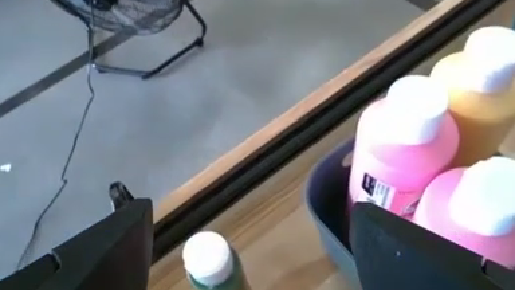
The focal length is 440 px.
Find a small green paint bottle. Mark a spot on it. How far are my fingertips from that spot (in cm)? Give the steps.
Where the fingertips would meet: pixel (255, 228), depth ~ 11.0 cm
Small green paint bottle: pixel (209, 258), depth ~ 24.5 cm
Forward = object depth - fingertip depth = 24.5 - 11.0 = 13.5 cm
Right of the fingertips ~ -1.3 cm
Down from the fingertips ~ 4.0 cm
Distance = sqrt(forward**2 + right**2 + down**2) = sqrt(13.5**2 + (-1.3)**2 + 4.0**2) = 14.1 cm
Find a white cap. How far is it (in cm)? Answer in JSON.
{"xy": [496, 196], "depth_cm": 17.0}
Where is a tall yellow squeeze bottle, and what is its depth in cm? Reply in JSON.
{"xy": [482, 75], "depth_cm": 21.2}
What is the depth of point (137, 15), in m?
1.53
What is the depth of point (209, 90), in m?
1.60
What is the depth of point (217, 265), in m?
0.24
